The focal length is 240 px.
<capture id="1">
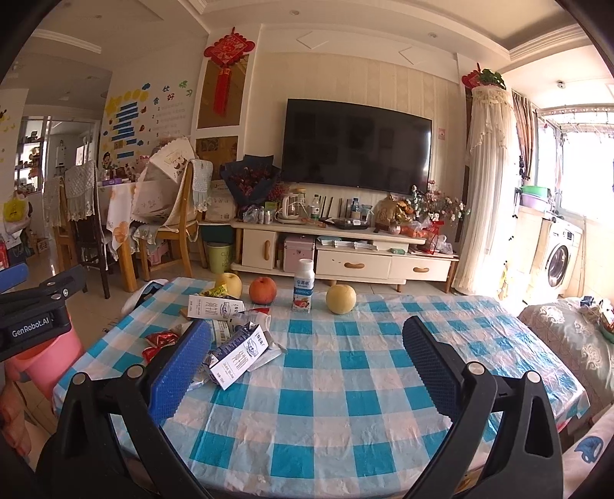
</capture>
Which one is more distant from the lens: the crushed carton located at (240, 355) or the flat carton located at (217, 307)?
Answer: the flat carton
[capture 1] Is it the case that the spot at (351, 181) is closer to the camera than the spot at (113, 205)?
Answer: no
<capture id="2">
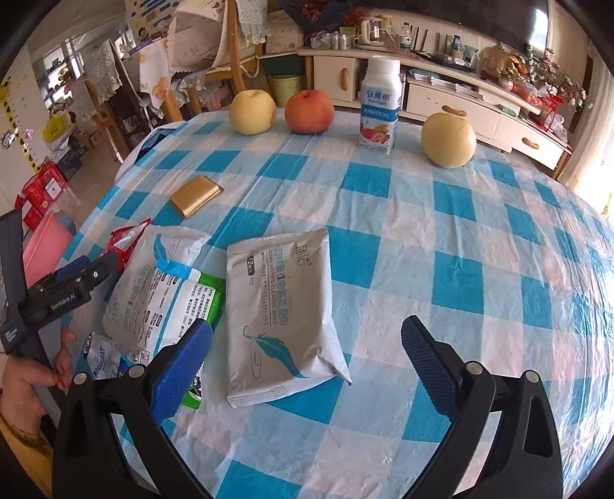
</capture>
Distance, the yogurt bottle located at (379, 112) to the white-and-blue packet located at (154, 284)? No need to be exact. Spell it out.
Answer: thirty-one centimetres
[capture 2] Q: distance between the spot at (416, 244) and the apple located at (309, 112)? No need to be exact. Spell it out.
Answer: twenty-four centimetres
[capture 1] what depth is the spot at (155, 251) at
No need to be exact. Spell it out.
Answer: one hundred seventy-seven centimetres
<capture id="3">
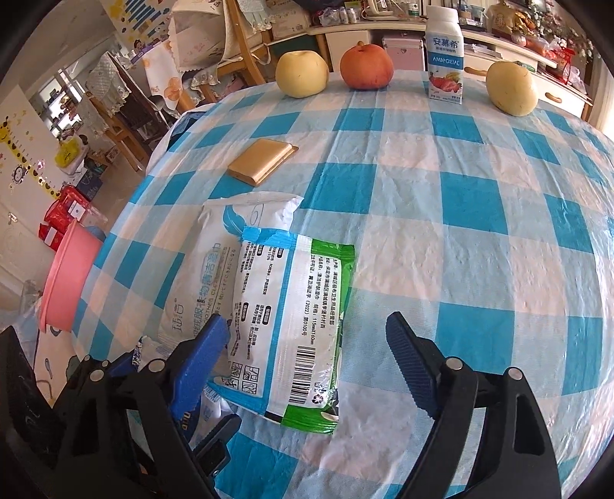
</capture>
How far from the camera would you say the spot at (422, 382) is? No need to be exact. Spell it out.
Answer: seven centimetres
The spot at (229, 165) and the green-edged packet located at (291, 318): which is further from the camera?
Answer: the spot at (229, 165)
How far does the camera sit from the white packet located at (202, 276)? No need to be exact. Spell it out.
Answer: fifteen centimetres
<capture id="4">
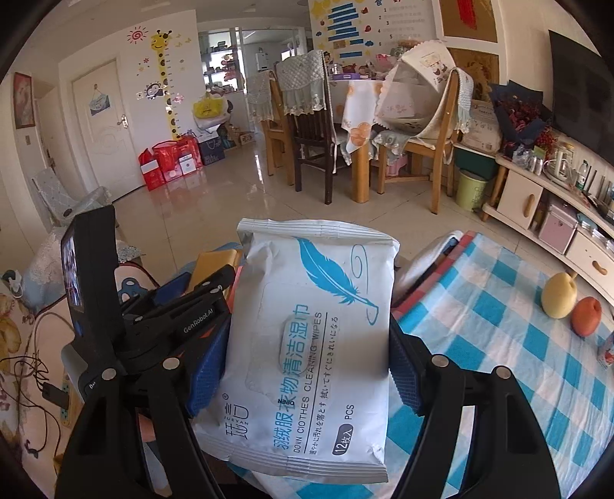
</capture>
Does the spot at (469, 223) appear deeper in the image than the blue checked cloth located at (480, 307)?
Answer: yes
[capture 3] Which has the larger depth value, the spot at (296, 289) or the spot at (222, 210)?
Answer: the spot at (222, 210)
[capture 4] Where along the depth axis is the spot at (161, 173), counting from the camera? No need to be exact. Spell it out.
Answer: two hundred twenty-nine centimetres
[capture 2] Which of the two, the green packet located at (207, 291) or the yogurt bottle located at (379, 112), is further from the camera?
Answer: the yogurt bottle
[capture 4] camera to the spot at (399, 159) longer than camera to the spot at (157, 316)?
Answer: yes
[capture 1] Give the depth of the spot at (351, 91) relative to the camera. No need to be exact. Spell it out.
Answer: one hundred sixty-two centimetres
